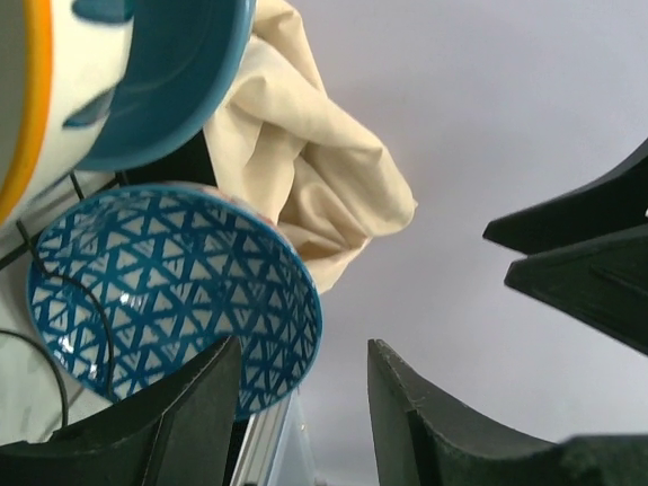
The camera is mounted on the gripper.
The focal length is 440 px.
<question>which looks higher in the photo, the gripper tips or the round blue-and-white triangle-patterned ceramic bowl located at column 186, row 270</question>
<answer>The round blue-and-white triangle-patterned ceramic bowl located at column 186, row 270.</answer>
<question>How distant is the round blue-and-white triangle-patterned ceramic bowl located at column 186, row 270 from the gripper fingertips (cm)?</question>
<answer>9.4 centimeters.</answer>
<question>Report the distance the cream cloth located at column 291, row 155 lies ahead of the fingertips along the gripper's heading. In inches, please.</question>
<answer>7.9 inches.</answer>
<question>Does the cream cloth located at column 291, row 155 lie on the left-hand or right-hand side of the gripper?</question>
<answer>Left.</answer>
